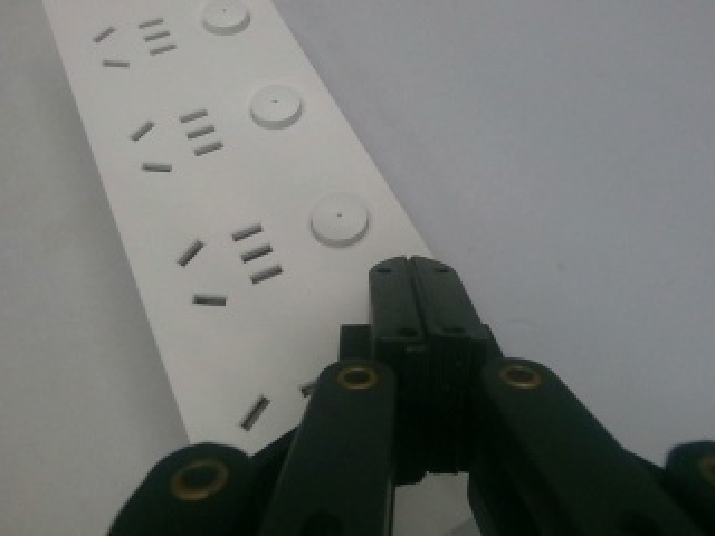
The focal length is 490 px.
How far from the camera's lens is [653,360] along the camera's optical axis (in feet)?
0.47

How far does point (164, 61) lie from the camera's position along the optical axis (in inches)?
5.70

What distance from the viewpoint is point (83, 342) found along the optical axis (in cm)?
13.6

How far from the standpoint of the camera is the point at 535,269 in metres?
0.16

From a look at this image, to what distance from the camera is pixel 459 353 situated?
0.07m

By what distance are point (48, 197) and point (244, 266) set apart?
86 mm

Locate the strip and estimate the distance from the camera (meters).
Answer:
(206, 177), 0.128 meters

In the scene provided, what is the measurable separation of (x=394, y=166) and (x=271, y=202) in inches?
2.37

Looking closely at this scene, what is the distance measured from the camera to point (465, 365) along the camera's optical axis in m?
0.07

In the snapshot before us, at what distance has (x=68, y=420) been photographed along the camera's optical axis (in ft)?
0.42

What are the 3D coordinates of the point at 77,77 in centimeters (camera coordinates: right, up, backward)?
(-8.2, 5.6, -14.0)

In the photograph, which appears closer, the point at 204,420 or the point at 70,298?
the point at 204,420

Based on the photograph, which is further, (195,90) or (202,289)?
(195,90)

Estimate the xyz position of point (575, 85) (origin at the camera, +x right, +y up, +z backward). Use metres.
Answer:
(0.088, 0.073, -0.195)

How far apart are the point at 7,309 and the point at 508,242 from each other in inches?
6.04

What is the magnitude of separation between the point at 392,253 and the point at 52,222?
110 millimetres

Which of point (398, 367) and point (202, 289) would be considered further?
point (202, 289)

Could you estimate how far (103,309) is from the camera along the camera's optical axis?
0.14 meters
